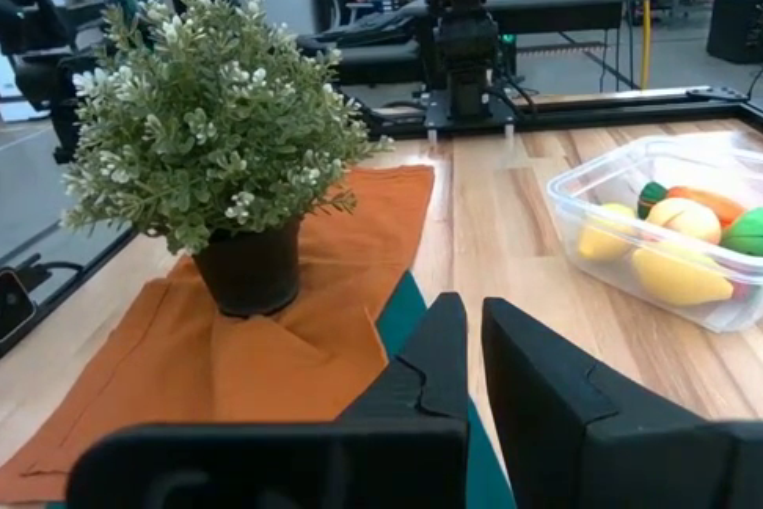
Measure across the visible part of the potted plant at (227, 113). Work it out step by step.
True span ≈ 13.9 cm
Edge pixels: (160, 234), (276, 27)
Apparent span = sqrt((276 - 160)^2 + (234 - 27)^2) = 237 px
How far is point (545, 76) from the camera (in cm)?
364.7
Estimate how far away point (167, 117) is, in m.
0.273
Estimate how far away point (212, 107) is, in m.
0.280
